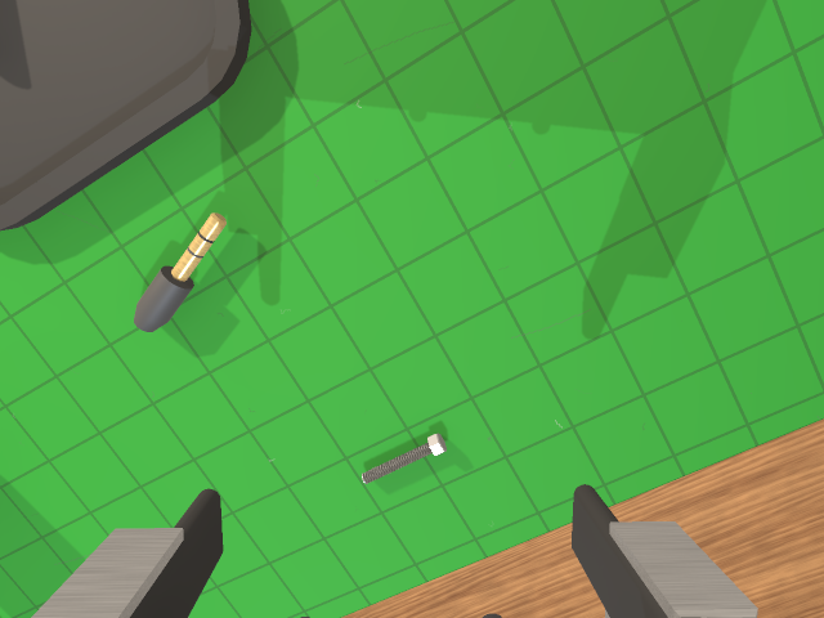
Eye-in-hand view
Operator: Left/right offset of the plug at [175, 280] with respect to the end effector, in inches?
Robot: I'd say 3.3 in left.
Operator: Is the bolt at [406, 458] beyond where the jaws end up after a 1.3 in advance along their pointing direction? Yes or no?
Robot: Yes
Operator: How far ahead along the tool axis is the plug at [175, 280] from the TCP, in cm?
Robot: Roughly 5.3 cm.
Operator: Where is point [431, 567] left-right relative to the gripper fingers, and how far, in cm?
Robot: Roughly 1.5 cm right for point [431, 567].
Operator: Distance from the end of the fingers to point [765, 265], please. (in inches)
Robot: About 6.2 in.
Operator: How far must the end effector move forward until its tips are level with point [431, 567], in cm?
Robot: Around 7.1 cm forward.
